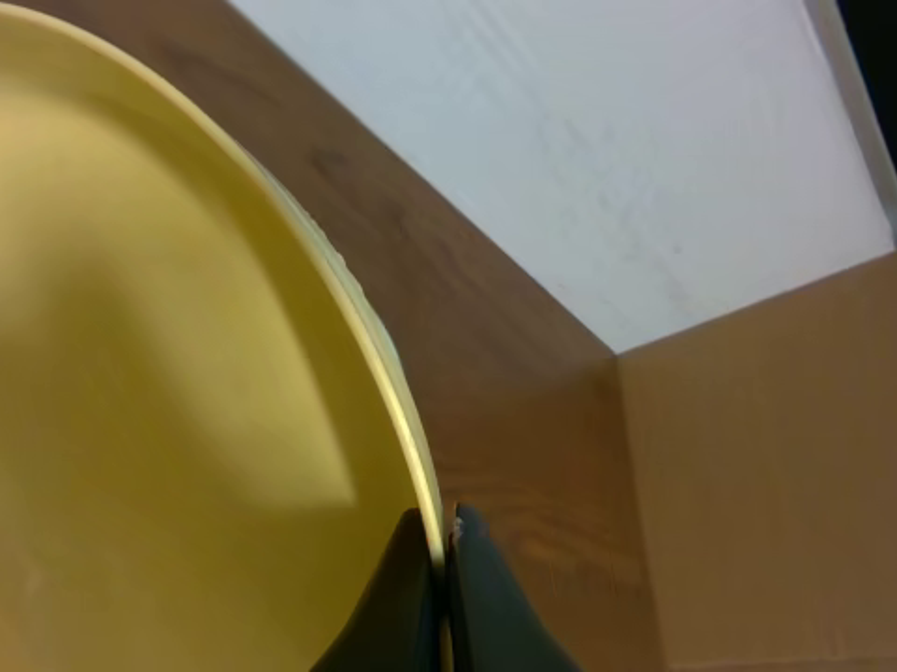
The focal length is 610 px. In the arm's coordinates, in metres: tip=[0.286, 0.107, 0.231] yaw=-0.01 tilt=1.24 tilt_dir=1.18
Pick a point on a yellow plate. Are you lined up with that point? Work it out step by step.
Yellow plate: at (133, 469)
Where the gripper would land, going straight down: (315, 584)
Gap right in the picture ≈ -0.028 m
Gap up in the picture ≈ 0.021 m
Picture right, in the arm's axes = (cos(yaw), sin(yaw)) = (cos(-0.01), sin(-0.01)) = (1.000, -0.010)
Picture up, in the arm's axes = (-sin(yaw), cos(yaw)) = (0.010, 1.000)
Move = gap right * picture right + gap up * picture up = -0.028 * (1.000, -0.010) + 0.021 * (0.010, 1.000) = (-0.028, 0.021) m
New position = tip + move = (0.286, 0.107) + (-0.028, 0.021) = (0.258, 0.128) m
Length of the move = sqrt((-0.028)^2 + 0.021^2) = 0.035 m
Lined up (within 0.02 m)? 0.035 >= 0.02, so no
